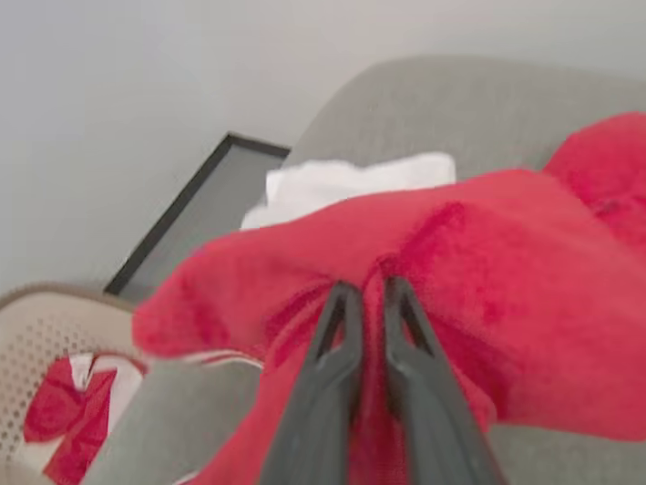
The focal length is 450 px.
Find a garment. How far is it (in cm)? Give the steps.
Position in the image: (309, 186)
Edge pixels: (265, 199), (450, 156)
Size in the image = √((450 − 265)² + (199 − 156)²) = 190 px
Real size ≈ 11.8 cm
Depth = focal length × real size ÷ size in the image = 450 × 11.8 ÷ 190 = 27.9 cm
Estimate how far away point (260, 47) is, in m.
0.618
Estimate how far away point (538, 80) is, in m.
0.330
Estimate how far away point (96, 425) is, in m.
0.536
